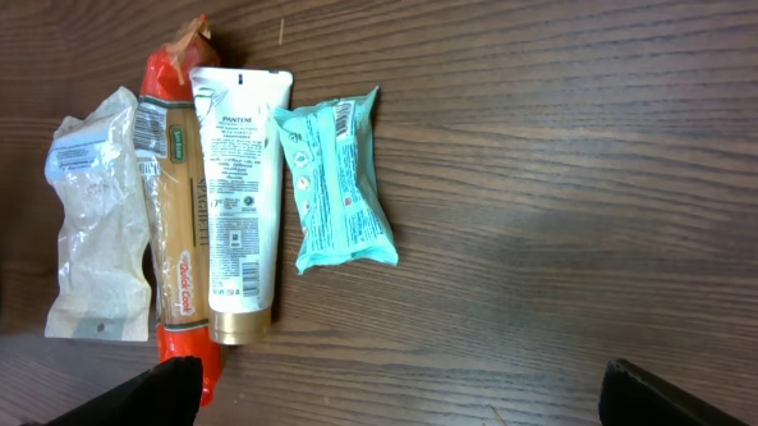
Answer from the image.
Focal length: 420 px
> how far is the hand from the black barcode @ [150, 119] at the finger tips
I need it in cm.
Roughly 30.9cm
